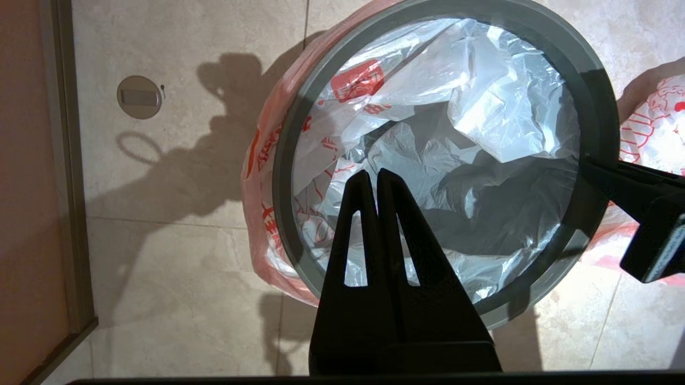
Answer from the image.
<question>Guess how far point <28, 136> is from the lens. Report lengths in inches. A rough figure will do. Spell it out.</question>
<answer>Sixteen inches</answer>
<question>Estimate depth: point <299, 329>. Report lengths in inches. A rough figure will do. Spell it out.</question>
<answer>Twenty-four inches</answer>
<question>Guess how far point <555, 188> is from the lens. Report lengths in inches. A rough figure will do. Spell it out.</question>
<answer>Nine inches</answer>
<question>From the camera's point of view, which is nearer: point <154, 141> or point <568, 312>?</question>
<answer>Point <154, 141></answer>
<question>What's the camera's distance to point <211, 83>? Report lengths in inches. A rough figure will do. Spell it out.</question>
<answer>Twenty inches</answer>
<question>Depth estimate for point <33, 325>, please. Report lengths in inches. A rough figure will do. Spell it out.</question>
<answer>Eighteen inches</answer>
